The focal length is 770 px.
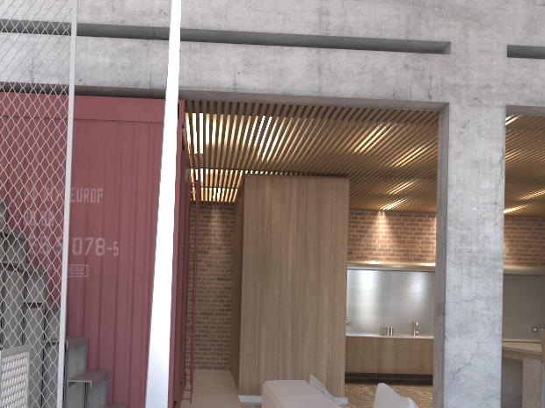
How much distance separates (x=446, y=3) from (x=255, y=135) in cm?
253

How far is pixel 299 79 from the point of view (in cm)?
710

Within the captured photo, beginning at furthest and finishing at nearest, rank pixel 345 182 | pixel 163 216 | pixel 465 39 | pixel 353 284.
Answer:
pixel 353 284, pixel 345 182, pixel 465 39, pixel 163 216

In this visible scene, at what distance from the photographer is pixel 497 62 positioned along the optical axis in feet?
23.9

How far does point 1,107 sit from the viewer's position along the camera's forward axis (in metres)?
6.93

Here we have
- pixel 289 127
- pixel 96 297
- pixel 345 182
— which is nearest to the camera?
pixel 96 297

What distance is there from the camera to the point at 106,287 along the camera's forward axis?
6824mm

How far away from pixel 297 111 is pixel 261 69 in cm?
75

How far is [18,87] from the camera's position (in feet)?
23.1

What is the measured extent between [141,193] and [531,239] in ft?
34.2

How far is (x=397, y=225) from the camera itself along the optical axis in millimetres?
15072

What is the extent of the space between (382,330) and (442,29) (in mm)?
8127

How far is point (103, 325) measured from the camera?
678 cm

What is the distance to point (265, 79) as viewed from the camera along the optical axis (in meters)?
7.07

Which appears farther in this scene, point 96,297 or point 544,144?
point 544,144

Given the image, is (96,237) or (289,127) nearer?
(96,237)

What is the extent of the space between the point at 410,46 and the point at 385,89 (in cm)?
57

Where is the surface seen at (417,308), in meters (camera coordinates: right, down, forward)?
(2.72, 1.97, 14.47)

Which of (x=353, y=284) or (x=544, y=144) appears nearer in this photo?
(x=544, y=144)

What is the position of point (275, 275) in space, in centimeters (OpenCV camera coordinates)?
(4, 101, 1076)

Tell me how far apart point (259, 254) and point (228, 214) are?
13.5ft

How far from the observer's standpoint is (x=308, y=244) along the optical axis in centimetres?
1086

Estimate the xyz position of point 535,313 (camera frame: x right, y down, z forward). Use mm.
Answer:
(5002, 2096, 14654)
